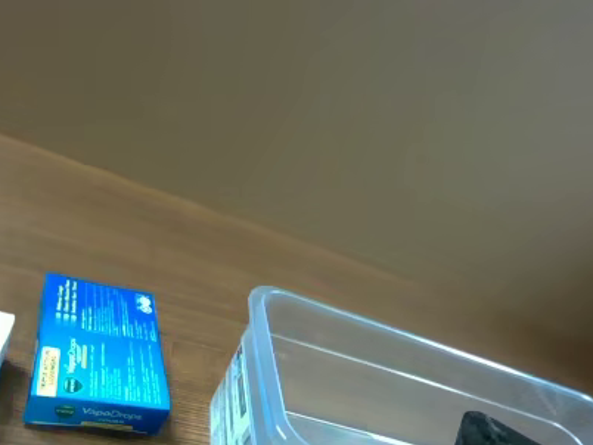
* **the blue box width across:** 0.078 m.
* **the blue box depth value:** 0.283 m.
